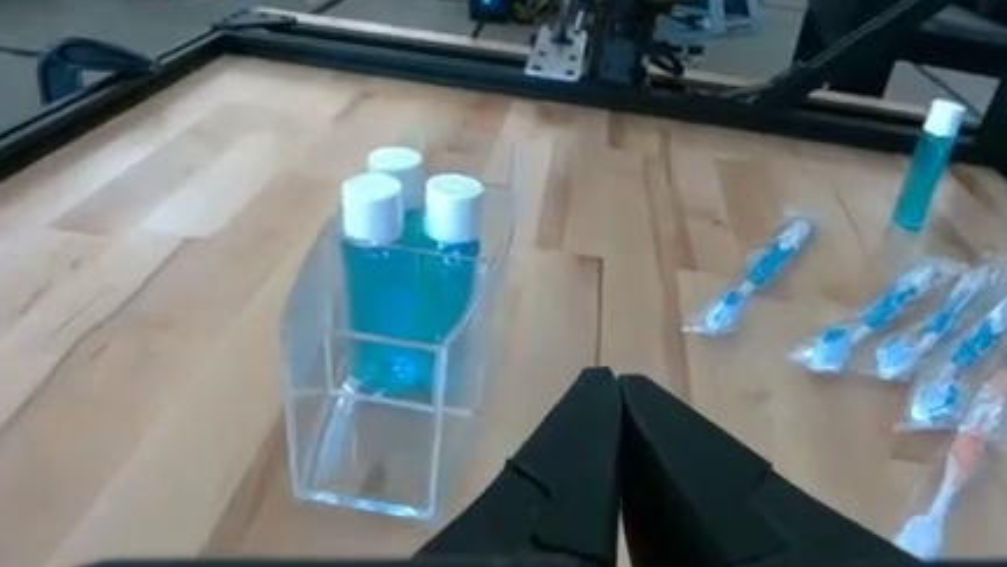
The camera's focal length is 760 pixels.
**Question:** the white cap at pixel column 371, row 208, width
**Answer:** Roughly 2.1 cm.

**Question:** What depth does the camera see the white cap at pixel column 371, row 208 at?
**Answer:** Roughly 26.9 cm.

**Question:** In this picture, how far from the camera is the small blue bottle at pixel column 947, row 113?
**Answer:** Roughly 48.8 cm.

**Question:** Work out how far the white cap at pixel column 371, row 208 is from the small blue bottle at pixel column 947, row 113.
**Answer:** Roughly 39.8 cm.

